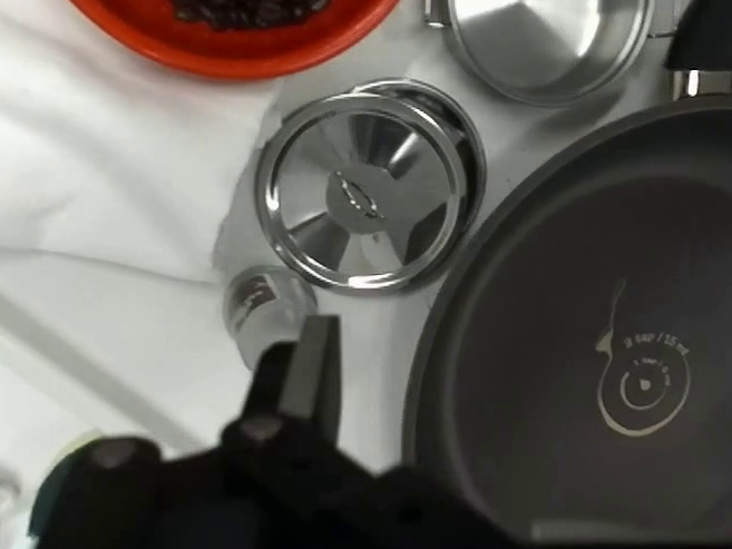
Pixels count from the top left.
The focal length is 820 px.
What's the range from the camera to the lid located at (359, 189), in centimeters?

The camera is 38.9cm from the lid located at (359, 189).

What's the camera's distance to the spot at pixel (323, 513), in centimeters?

I'd say 9.7cm.

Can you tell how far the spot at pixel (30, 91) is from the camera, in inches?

The depth is 12.4in.

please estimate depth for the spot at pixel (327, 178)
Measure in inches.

It's roughly 15.3in from the lens.

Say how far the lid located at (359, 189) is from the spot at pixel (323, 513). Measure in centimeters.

Around 30.0cm, point to point.

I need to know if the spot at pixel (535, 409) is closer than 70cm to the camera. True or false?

true

